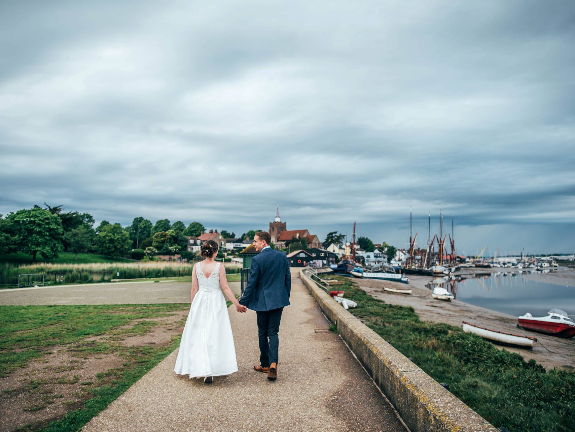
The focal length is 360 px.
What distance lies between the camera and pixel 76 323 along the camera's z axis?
10.5 meters

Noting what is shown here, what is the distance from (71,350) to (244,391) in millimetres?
4584

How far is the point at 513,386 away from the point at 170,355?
22.1ft

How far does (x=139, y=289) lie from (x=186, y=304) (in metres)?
9.39

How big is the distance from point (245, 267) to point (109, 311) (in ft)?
17.2

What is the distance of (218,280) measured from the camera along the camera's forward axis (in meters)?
5.08

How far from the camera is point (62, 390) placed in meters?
4.90

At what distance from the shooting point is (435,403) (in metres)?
3.22

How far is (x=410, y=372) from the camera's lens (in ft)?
13.5

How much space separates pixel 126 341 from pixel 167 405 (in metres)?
4.62

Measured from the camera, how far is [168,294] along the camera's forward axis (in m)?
19.5

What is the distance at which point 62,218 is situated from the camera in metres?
74.3

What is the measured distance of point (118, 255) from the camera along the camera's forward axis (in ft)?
252

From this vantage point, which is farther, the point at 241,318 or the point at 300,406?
the point at 241,318

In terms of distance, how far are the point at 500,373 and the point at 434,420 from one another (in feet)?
21.8

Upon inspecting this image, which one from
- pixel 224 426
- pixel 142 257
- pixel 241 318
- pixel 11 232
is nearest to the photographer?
pixel 224 426

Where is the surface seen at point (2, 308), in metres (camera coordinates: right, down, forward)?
(-10.92, 3.54, 14.26)

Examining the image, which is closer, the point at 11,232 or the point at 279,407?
the point at 279,407

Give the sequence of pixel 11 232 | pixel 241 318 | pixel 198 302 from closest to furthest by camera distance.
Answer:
pixel 198 302 → pixel 241 318 → pixel 11 232

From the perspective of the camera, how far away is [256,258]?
5173 millimetres

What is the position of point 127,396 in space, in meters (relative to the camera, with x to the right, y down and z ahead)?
(-1.94, 2.20, 4.47)

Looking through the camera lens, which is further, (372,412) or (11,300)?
(11,300)

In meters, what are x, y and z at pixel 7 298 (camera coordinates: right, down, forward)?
(-13.87, 4.08, 18.43)
